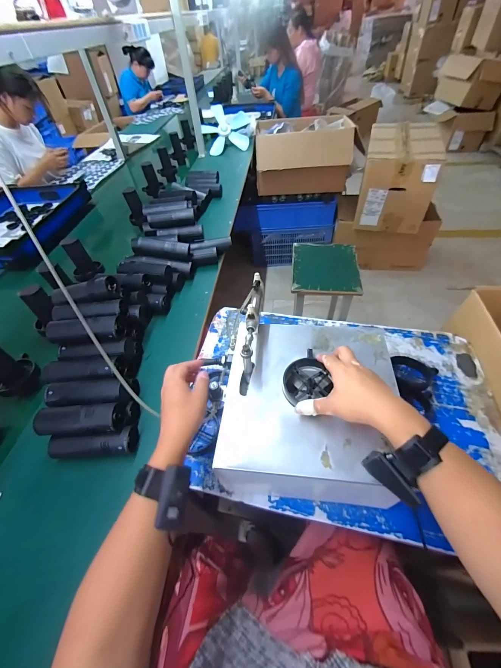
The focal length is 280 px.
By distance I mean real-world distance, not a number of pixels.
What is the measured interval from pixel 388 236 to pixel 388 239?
0.02 m

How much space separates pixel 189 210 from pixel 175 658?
1.13 metres

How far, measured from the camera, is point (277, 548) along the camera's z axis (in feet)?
3.17

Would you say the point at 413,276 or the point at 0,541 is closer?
the point at 0,541

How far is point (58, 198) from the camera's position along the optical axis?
4.975 feet

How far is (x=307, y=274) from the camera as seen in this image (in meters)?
1.07

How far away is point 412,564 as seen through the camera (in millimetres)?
706

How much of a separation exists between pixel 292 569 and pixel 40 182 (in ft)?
7.22

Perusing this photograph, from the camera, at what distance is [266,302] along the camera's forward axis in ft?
6.41

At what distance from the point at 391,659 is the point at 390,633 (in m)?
0.04

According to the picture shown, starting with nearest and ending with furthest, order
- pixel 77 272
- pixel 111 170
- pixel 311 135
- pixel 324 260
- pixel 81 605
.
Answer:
pixel 81 605 < pixel 77 272 < pixel 324 260 < pixel 311 135 < pixel 111 170

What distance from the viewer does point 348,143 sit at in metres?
1.56

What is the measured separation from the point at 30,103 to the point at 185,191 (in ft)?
3.84

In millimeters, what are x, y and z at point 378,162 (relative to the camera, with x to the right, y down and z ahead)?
(685, -922, 1486)

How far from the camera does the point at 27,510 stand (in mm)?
577

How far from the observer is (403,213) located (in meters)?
1.59

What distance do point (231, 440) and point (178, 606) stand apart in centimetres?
39.2

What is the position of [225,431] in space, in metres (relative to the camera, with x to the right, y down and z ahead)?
(-0.041, 0.162, 0.462)

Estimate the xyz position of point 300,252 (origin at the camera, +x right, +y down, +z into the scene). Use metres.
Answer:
(0.209, -0.338, 1.155)

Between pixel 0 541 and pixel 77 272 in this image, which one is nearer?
pixel 0 541

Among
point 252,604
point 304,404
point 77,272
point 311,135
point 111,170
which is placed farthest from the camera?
point 111,170

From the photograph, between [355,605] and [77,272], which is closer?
[355,605]

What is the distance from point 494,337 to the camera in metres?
0.64
